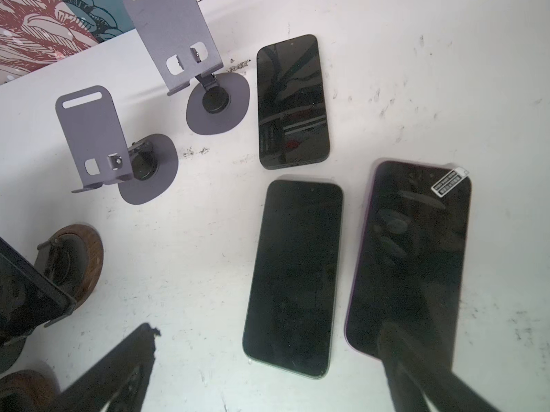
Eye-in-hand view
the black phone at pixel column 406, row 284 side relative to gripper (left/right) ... Right.
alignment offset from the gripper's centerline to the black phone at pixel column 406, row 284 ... Right: 10.6 centimetres / down: 4.4 centimetres.
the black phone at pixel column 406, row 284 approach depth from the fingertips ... 6.9 centimetres.
